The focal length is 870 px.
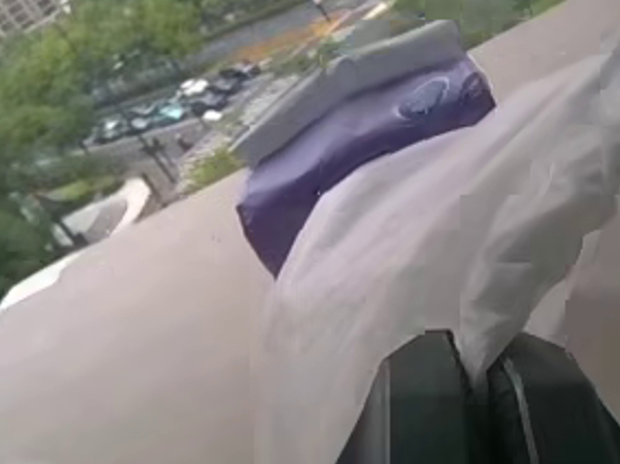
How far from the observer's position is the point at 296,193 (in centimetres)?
33.9

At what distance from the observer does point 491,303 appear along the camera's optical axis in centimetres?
8.6

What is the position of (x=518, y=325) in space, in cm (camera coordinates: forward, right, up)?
(8.6, 2.1, -0.9)

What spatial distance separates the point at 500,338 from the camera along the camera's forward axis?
3.31 inches

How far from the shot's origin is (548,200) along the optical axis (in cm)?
8.9

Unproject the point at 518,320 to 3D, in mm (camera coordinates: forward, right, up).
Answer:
(86, 21, -9)

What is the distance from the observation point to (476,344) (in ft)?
0.275

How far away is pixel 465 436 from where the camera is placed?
6.9 centimetres

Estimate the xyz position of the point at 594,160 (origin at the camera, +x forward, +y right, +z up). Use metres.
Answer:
(0.091, 0.030, 0.008)

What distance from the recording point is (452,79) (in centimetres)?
34.1

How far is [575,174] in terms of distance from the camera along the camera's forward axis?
0.090m

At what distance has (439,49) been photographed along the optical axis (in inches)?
14.47
